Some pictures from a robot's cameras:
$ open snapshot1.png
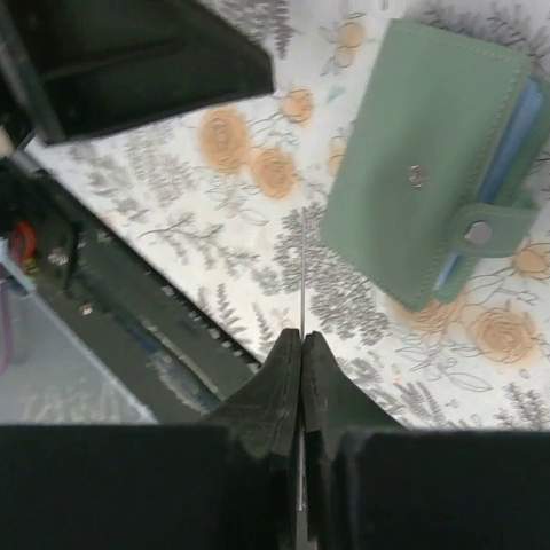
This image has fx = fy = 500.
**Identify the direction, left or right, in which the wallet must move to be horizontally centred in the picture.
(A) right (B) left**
(B) left

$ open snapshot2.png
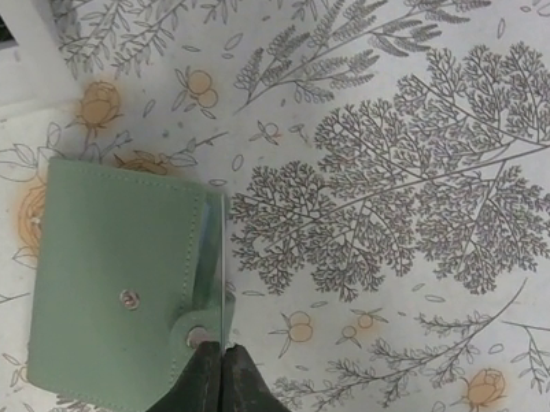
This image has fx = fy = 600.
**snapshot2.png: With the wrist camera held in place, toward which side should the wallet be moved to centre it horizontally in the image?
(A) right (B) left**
(A) right

